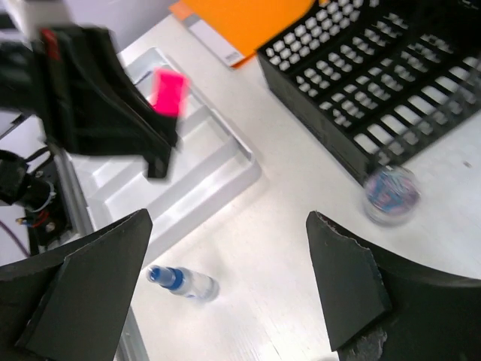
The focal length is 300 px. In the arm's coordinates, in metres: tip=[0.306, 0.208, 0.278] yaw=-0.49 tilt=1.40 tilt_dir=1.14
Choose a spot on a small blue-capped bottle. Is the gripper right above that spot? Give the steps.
Small blue-capped bottle: at (184, 282)
Going straight down, the gripper lands at: (300, 293)
Offset right in the picture: about -0.115 m
Offset up in the picture: about 0.005 m
Picture right, in the arm's axes = (cos(yaw), sin(yaw)) = (cos(-0.49), sin(-0.49)) = (0.882, -0.471)
Picture up, in the arm's axes = (-sin(yaw), cos(yaw)) = (0.471, 0.882)
Move = offset right * picture right + offset up * picture up = -0.115 * (0.882, -0.471) + 0.005 * (0.471, 0.882) = (-0.099, 0.059) m
Target = tip + move = (0.306, 0.208) + (-0.099, 0.059) = (0.207, 0.267) m
Length of the move = sqrt((-0.099)^2 + 0.059^2) = 0.115 m
Lined up (within 0.02 m)? 0.115 >= 0.02, so no
